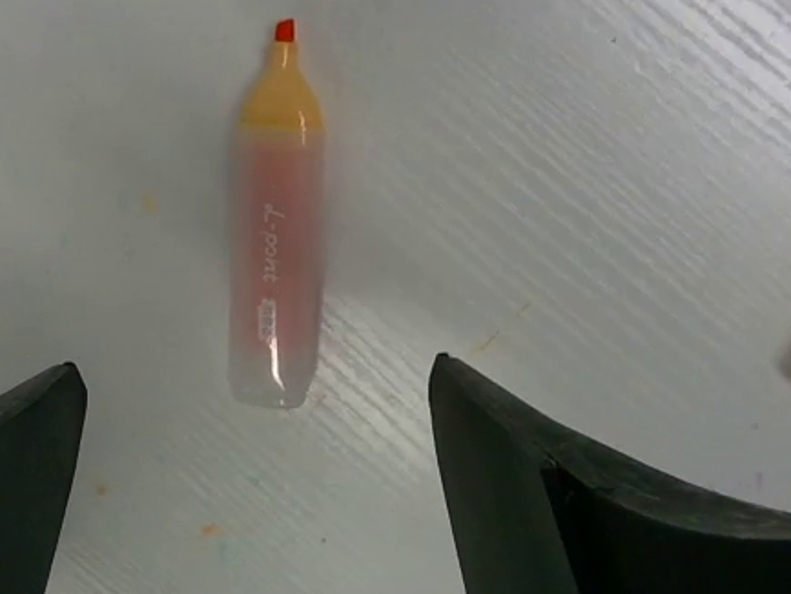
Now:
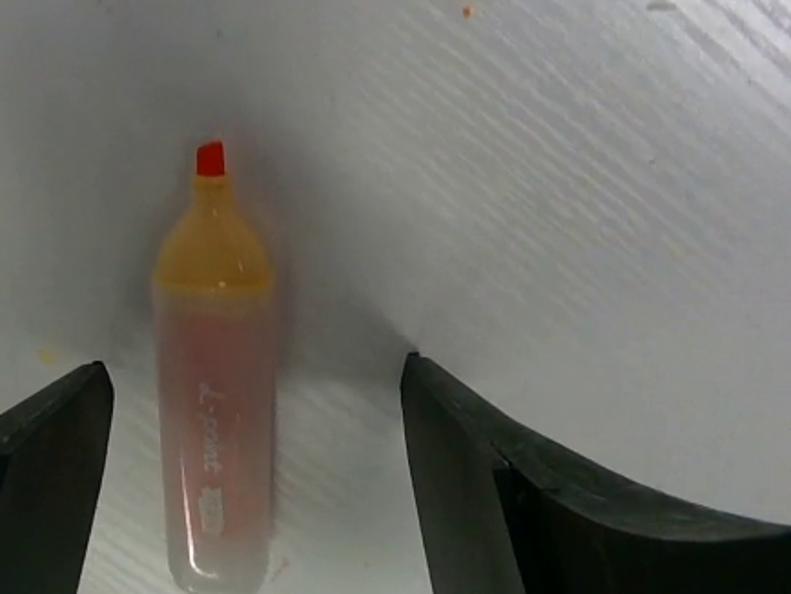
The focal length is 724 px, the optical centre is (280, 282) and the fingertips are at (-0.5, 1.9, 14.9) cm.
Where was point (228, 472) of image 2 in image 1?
[283, 285]
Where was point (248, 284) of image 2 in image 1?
[309, 127]
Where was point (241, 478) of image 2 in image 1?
[292, 288]
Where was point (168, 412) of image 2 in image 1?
[237, 235]
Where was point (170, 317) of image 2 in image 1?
[244, 153]
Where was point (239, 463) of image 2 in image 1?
[291, 274]
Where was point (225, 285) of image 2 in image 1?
[290, 124]
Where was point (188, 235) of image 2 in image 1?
[263, 84]
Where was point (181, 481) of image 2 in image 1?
[244, 293]
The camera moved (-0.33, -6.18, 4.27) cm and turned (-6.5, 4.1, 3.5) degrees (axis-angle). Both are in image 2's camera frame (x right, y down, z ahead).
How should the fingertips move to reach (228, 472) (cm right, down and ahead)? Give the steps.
Match in image 1: (283, 285)
Lens distortion: small
With the camera's turn undone = (283, 285) rotated by (6.5, -4.1, -3.5) degrees = (229, 204)
Shift in y = 204 - 472 = -268 px
Pixels from centre = 204 - 282 = -78 px
Depth = (focal length * move down - pixels from centre * move ahead) / shift = (724 * (-6.18) - (-78) * 4.27) / (-268) = (-4474.32 - (-333.06)) / (-268) = -4141.26 / (-268) = 15.5 cm
Right of the camera = (x - centre x) * depth / focal length = (228 - 280) * 15.5 / 724 = -1.1 cm
Down from the camera = (y - centre y) * depth / focal length = (472 - 282) * 15.5 / 724 = 4.1 cm
Offset = (right, down, depth) - fingertips = (-1.1, 4.1, 15.5) - (-0.5, 1.9, 14.9) = (-0.6, 2.2, 0.6) cm
Between the fingers? maybe
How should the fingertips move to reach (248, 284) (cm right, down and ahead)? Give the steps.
Match in image 1: (309, 127)
Lens distortion: small
With the camera's turn undone = (309, 127) rotated by (6.5, -4.1, -3.5) degrees = (245, 39)
Shift in y = 39 - 284 = -245 px
Pixels from centre = 39 - 282 = -243 px
Depth = (focal length * move down - pixels from centre * move ahead) / shift = (724 * (-6.18) - (-243) * 4.27) / (-245) = (-4474.32 - (-1037.61)) / (-245) = -3436.71 / (-245) = 14.0 cm
Right of the camera = (x - centre x) * depth / focal length = (248 - 280) * 14.0 / 724 = -0.6 cm
Down from the camera = (y - centre y) * depth / focal length = (284 - 282) * 14.0 / 724 = 0.0 cm
Offset = (right, down, depth) - fingertips = (-0.6, 0.0, 14.0) - (-0.5, 1.9, 14.9) = (-0.1, -1.9, -0.9) cm
Between the fingers? no
